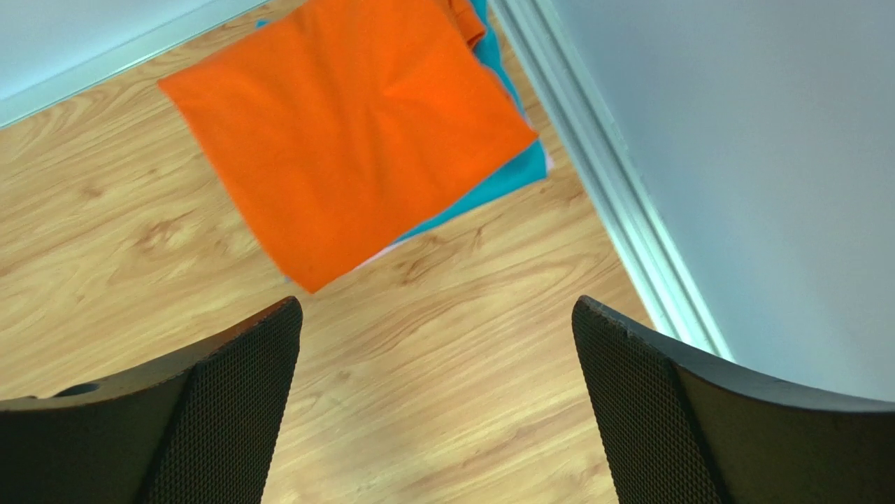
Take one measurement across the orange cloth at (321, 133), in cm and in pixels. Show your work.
True size ≈ 23.8 cm
Edge pixels: (229, 192), (483, 30)
Size in the image = √((483 − 229)² + (192 − 30)²) = 301 px
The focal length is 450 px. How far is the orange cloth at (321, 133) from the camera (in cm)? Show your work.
Distance = focal length × true size / size in the image = 450 × 23.8 / 301 = 35.6 cm
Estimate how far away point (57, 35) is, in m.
0.37
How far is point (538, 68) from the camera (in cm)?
40.3
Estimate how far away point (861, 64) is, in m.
0.21
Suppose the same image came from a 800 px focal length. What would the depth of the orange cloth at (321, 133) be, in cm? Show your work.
Distance = focal length × true size / size in the image = 800 × 23.8 / 301 = 63.3 cm
